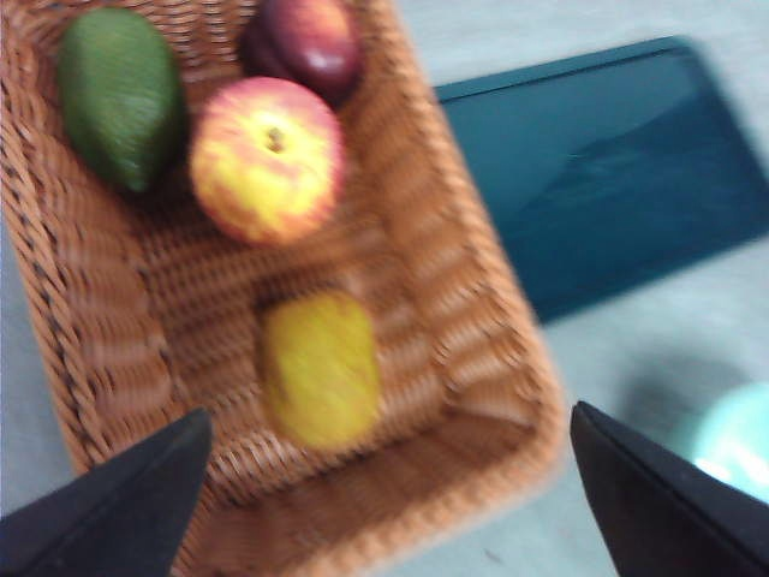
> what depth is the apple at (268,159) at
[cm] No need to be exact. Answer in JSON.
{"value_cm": 23}
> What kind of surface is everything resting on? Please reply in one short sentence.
Everything rests on a flat, pale grey surface.
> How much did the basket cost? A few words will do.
Can't tell from the photo.
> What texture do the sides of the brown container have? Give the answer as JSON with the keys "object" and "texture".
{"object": "brown container", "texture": "woven, like wicker"}
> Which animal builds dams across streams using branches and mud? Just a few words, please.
The beaver.
